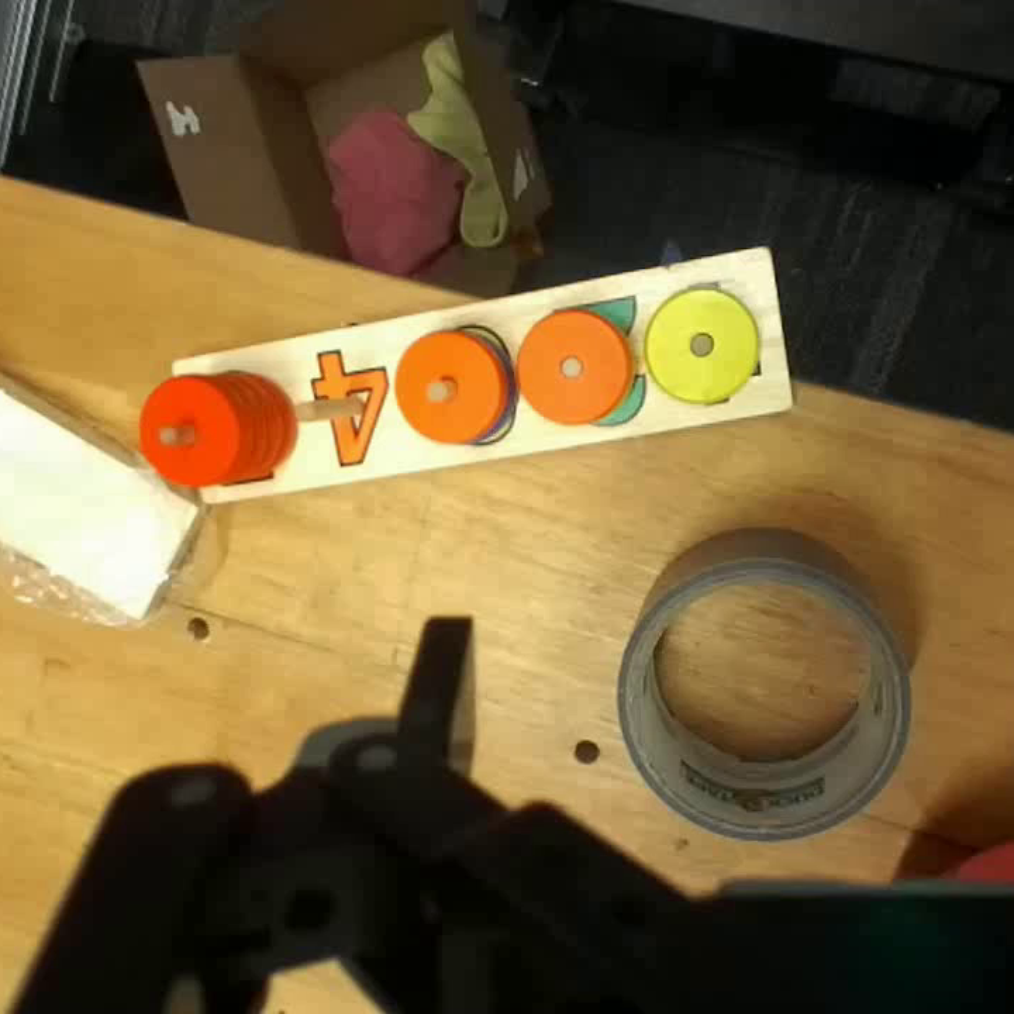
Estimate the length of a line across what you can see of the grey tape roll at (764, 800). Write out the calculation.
Physical span: about 9.0 cm
Edge pixels: (638, 769), (877, 611)
Span in pixels = sqrt((877 - 638)^2 + (769 - 611)^2) = 287 px
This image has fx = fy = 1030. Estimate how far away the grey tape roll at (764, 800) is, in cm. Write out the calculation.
Distance = focal length * physical span / span in pixels = 1030 * 9.0 / 287 = 32.3 cm
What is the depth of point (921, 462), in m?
0.346
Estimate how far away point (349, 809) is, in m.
0.109
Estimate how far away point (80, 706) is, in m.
0.422
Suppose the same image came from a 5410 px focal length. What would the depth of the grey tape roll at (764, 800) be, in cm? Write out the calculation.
Distance = focal length * physical span / span in pixels = 5410 * 9.0 / 287 = 169.7 cm
